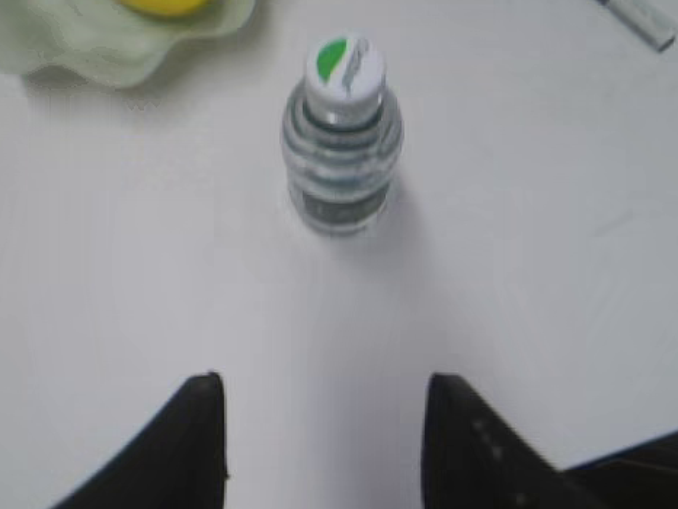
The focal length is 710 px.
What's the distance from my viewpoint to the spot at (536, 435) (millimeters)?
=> 408 millimeters
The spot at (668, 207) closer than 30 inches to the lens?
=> yes
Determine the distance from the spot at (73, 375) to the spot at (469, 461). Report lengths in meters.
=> 0.36 meters
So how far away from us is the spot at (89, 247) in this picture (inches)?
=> 17 inches
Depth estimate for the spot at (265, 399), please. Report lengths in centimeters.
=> 41 centimeters
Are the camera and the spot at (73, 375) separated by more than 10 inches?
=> yes
